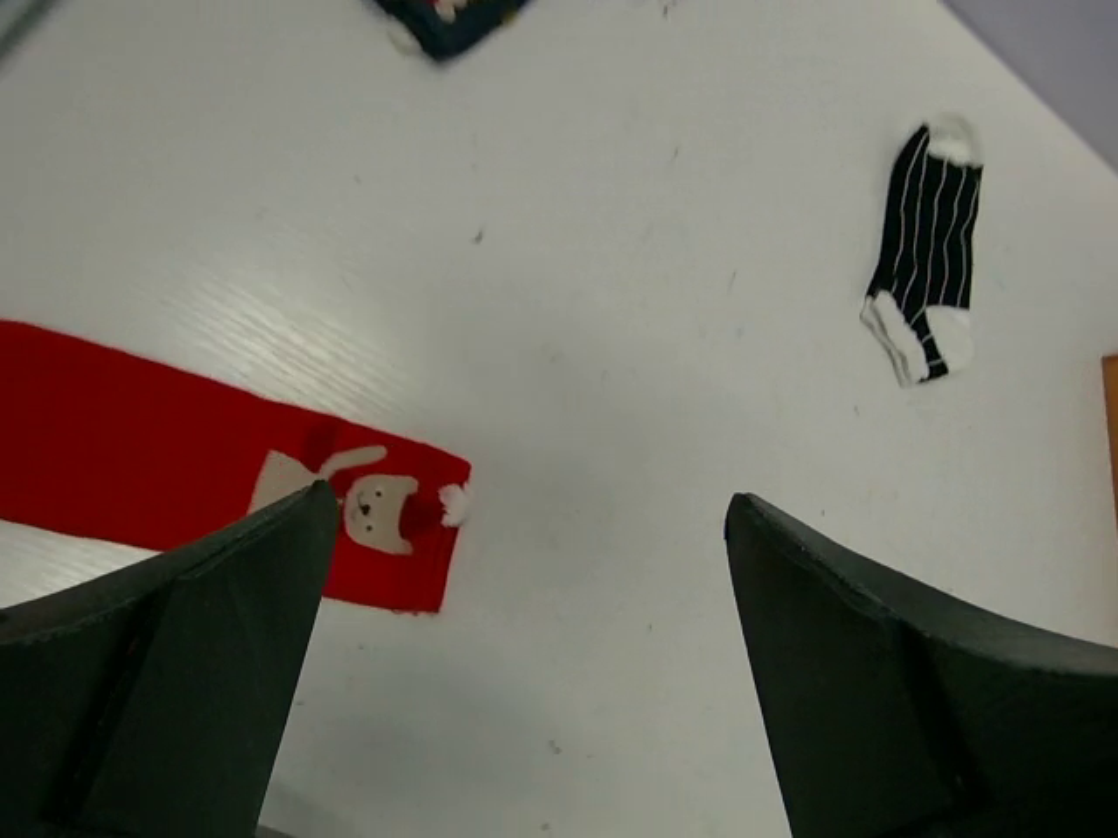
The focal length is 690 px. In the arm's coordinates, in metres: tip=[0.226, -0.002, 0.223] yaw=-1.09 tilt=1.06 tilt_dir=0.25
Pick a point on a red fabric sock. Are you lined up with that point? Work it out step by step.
Red fabric sock: at (126, 449)
Going straight down, the gripper lands at: (390, 507)
Error right in the image ≈ -0.118 m
Error up in the image ≈ 0.024 m
Image right, in the arm's axes = (cos(yaw), sin(yaw)) = (cos(-1.09), sin(-1.09)) = (0.462, -0.887)
Image up, in the arm's axes = (-sin(yaw), cos(yaw)) = (0.887, 0.462)
Move = error right × image right + error up × image up = -0.118 × (0.462, -0.887) + 0.024 × (0.887, 0.462) = (-0.033, 0.116) m
Target = tip + move = (0.226, -0.002) + (-0.033, 0.116) = (0.193, 0.114) m
Distance to move = √((-0.033)² + 0.116²) = 0.121 m
Lined up (within 0.02 m)? 0.121 ≥ 0.02, so no
